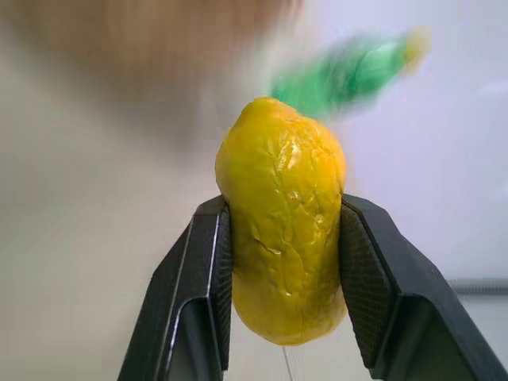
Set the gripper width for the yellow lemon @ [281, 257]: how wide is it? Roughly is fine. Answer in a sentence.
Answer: To grasp the yellow lemon @ [281, 257], the gripper must open about 3 cm.
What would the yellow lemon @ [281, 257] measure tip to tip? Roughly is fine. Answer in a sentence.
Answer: The maximum extent of the yellow lemon @ [281, 257] is roughly 7 cm.
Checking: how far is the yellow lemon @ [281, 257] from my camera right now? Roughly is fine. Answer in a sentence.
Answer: The photo places the yellow lemon @ [281, 257] at a depth of 8 cm.
